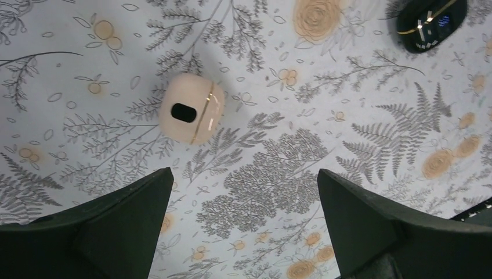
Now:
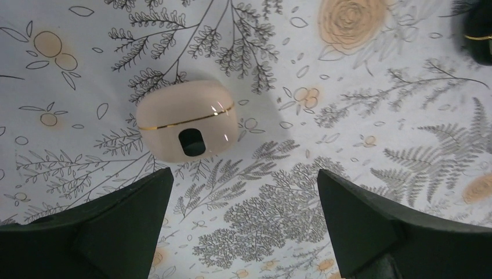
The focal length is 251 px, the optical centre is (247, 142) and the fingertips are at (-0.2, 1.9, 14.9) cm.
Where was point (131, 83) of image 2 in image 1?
[159, 61]
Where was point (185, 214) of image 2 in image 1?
[192, 178]
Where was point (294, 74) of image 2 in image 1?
[277, 58]
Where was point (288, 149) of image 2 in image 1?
[275, 120]
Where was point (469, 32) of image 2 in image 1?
[399, 29]
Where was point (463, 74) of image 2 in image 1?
[403, 63]
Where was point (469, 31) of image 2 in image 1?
[399, 29]
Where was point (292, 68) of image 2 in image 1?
[276, 54]
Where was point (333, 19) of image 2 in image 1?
[303, 18]
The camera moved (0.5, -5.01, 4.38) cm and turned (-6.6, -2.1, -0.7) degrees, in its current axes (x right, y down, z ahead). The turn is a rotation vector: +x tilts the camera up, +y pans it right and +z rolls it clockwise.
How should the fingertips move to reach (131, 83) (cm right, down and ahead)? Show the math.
Match in image 1: (159, 61)
Lens distortion: small
Without the rotation = (159, 61) rotated by (6.6, 2.1, 0.7) degrees = (167, 28)
Disparity in y = 28 - 83 = -55 px
Pixels from centre = 28 - 142 = -114 px
Depth = (focal length * move down - pixels from centre * move ahead) / disparity = (251 * (-5.01) - (-114) * 4.38) / (-55) = (-1257.51 - (-499.32)) / (-55) = -758.19 / (-55) = 13.8 cm
Right of the camera = (x - centre x) * depth / focal length = (131 - 247) * 13.8 / 251 = -6.4 cm
Down from the camera = (y - centre y) * depth / focal length = (83 - 142) * 13.8 / 251 = -3.2 cm
Offset = (right, down, depth) - fingertips = (-6.4, -3.2, 13.8) - (-0.2, 1.9, 14.9) = (-6.2, -5.1, -1.1) cm
Between the fingers? no
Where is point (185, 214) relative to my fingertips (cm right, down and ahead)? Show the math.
Match in image 1: (192, 178)
Lens distortion: small
Without the rotation = (192, 178) rotated by (6.6, 2.1, 0.7) degrees = (202, 148)
Disparity in y = 148 - 214 = -66 px
Pixels from centre = 148 - 142 = 6 px
Depth = (focal length * move down - pixels from centre * move ahead) / disparity = (251 * (-5.01) - 6 * 4.38) / (-66) = (-1257.51 - 26.28) / (-66) = -1283.79 / (-66) = 19.5 cm
Right of the camera = (x - centre x) * depth / focal length = (185 - 247) * 19.5 / 251 = -4.8 cm
Down from the camera = (y - centre y) * depth / focal length = (214 - 142) * 19.5 / 251 = 5.6 cm
Offset = (right, down, depth) - fingertips = (-4.8, 5.6, 19.5) - (-0.2, 1.9, 14.9) = (-4.6, 3.7, 4.6) cm
Between the fingers? no
